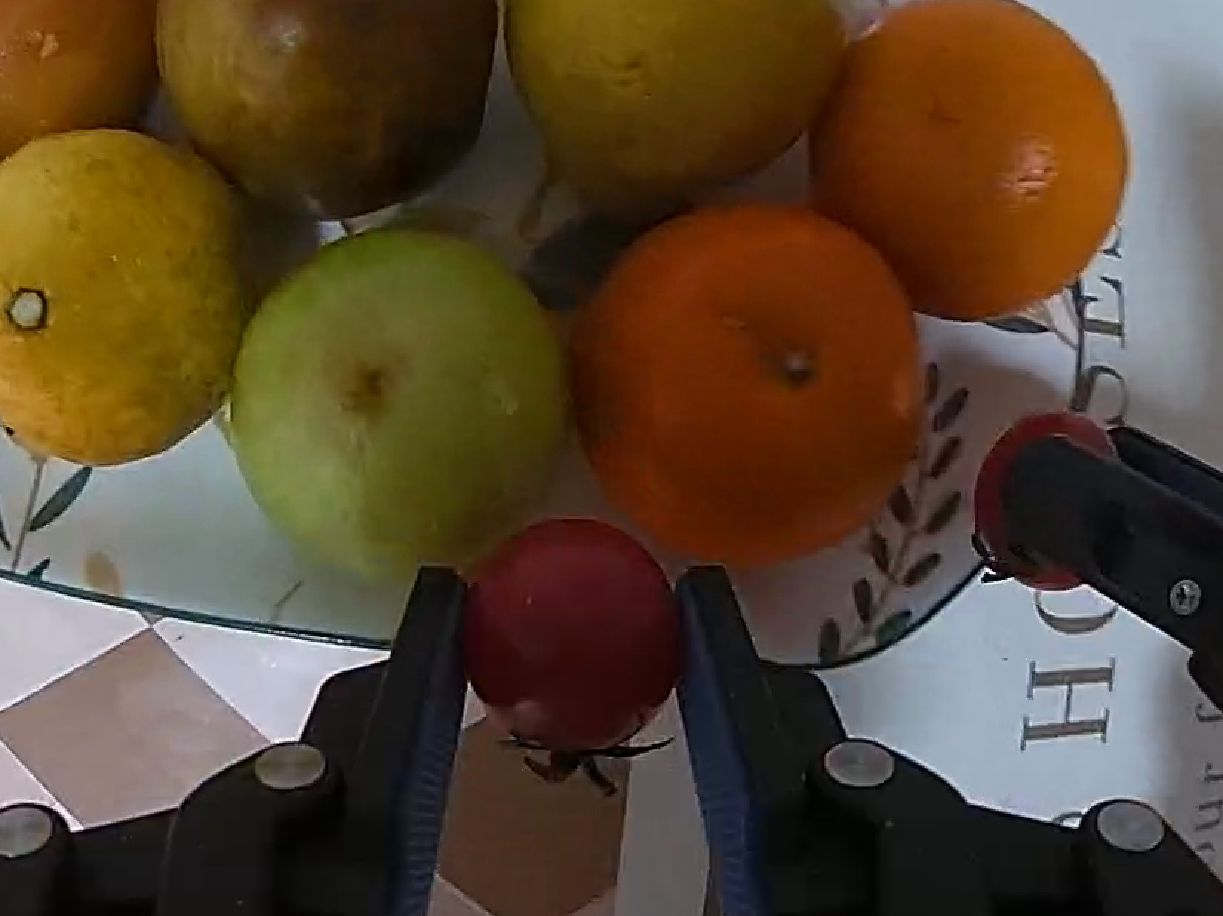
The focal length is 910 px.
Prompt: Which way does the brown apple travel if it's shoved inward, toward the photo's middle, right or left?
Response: right

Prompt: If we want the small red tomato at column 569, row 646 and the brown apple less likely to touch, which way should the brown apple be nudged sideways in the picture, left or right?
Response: left

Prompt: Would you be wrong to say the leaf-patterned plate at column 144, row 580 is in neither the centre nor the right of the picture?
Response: no

